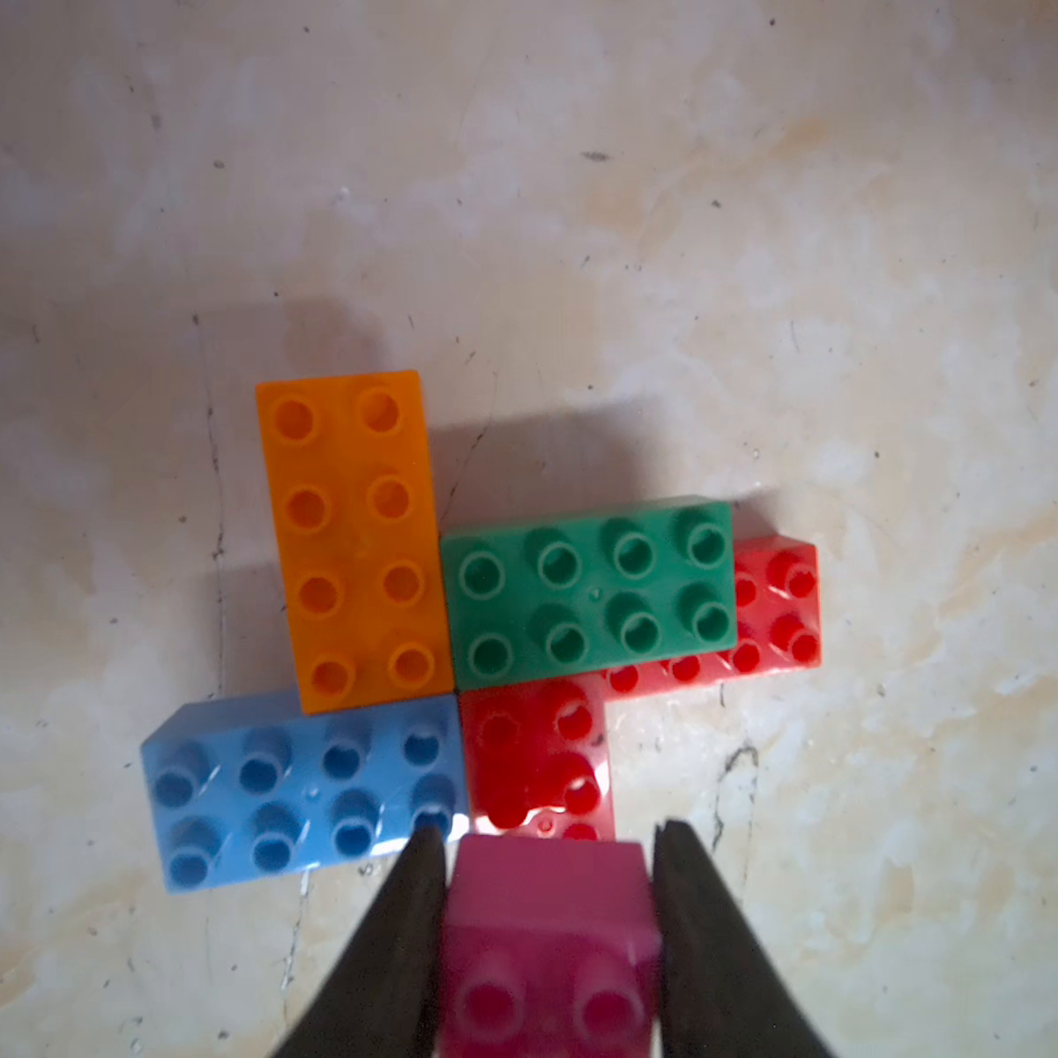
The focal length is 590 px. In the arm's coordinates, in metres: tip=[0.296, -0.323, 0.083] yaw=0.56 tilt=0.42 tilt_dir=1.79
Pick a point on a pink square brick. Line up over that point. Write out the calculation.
Pink square brick: pixel (550, 927)
Where the gripper would land: (543, 858)
Gap right in the image ≈ -0.002 m
Gap up in the image ≈ 0.001 m
Image right, in the arm's axes = (cos(yaw), sin(yaw)) = (cos(0.56), sin(0.56)) = (0.847, 0.531)
Image up, in the arm's axes = (-sin(yaw), cos(yaw)) = (-0.531, 0.847)
Move = gap right × image right + gap up × image up = -0.002 × (0.847, 0.531) + 0.001 × (-0.531, 0.847) = (-0.002, 0.000) m
Target = tip + move = (0.296, -0.323) + (-0.002, 0.000) = (0.294, -0.323) m
Length of the move = √((-0.002)² + 0.000²) = 0.002 m
Lined up to begin with (within 0.02 m)? 0.002 < 0.02, so yes
